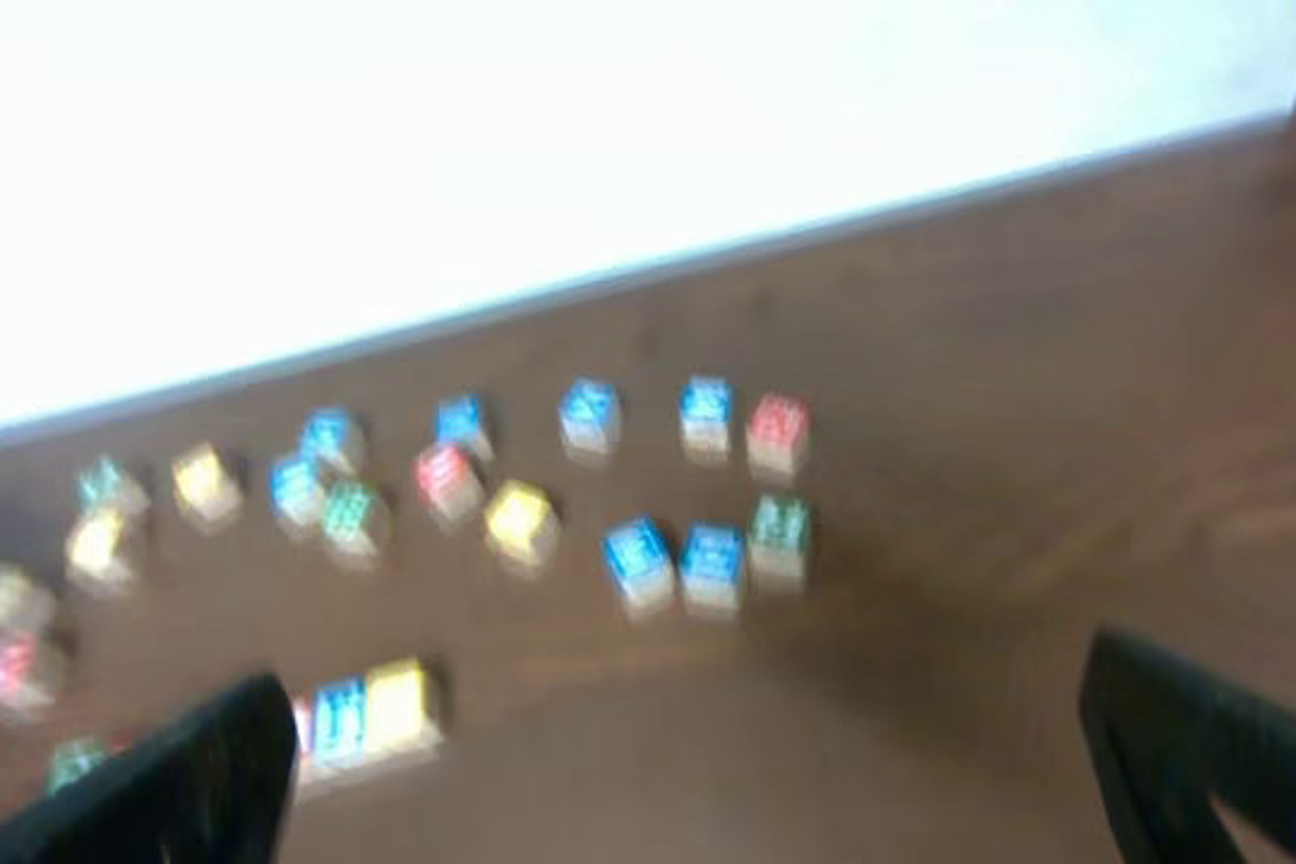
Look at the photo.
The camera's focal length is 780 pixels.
is the blue-printed cube located at [639, 562] thinner than 4.5 centimetres across
(A) Yes
(B) No

A

Along its longest axis, how long is the blue-printed cube located at [639, 562]?
(A) 11.9 centimetres
(B) 7.8 centimetres
(C) 5.1 centimetres

C

Estimate how far from the lens the blue-edged block located at [342, 697] is.
(A) 41.4 centimetres
(B) 25.8 centimetres
(C) 66.6 centimetres

A

